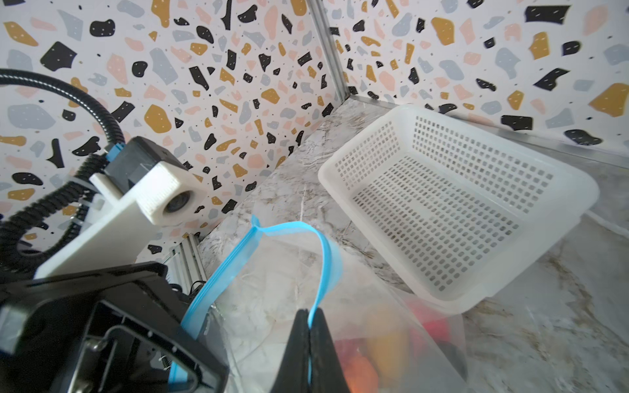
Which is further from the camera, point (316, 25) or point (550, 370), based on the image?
point (316, 25)

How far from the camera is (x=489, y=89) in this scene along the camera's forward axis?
474 mm

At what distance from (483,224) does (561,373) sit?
19.7 centimetres

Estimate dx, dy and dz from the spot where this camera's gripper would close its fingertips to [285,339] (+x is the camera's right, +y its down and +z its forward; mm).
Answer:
(-42, 193, 300)

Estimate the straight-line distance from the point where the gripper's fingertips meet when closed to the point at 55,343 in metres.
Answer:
0.12

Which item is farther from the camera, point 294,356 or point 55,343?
point 55,343

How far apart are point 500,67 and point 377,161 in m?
0.28

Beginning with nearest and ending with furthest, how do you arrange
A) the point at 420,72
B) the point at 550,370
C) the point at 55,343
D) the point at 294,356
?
the point at 294,356 < the point at 55,343 < the point at 550,370 < the point at 420,72

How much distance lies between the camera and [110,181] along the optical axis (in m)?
0.13

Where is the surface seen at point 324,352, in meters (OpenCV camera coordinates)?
(0.005, 0.046, 0.069)

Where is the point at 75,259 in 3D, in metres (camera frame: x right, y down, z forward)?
(-0.130, 0.034, 0.123)

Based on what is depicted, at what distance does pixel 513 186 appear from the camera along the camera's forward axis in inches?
14.84

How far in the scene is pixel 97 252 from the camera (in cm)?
13.0

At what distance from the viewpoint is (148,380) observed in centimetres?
13.2

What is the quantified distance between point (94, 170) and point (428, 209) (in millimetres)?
488

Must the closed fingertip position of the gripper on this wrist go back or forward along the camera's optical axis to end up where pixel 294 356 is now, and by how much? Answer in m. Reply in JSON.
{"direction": "back", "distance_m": 0.026}

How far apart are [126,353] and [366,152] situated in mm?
482

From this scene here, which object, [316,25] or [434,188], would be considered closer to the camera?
[434,188]

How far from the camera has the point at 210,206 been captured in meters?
0.74

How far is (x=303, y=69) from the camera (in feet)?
2.39

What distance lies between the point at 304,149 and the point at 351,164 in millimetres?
272

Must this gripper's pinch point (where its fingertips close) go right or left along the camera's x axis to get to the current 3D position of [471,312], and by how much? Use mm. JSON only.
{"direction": "right", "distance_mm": 246}

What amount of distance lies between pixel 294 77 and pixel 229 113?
239 millimetres

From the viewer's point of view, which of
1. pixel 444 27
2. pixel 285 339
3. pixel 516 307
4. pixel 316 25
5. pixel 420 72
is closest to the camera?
pixel 516 307

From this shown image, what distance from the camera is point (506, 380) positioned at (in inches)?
11.12

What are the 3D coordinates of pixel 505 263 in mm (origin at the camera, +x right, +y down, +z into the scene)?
(241, 80, 271)

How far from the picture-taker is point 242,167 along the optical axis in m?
0.75
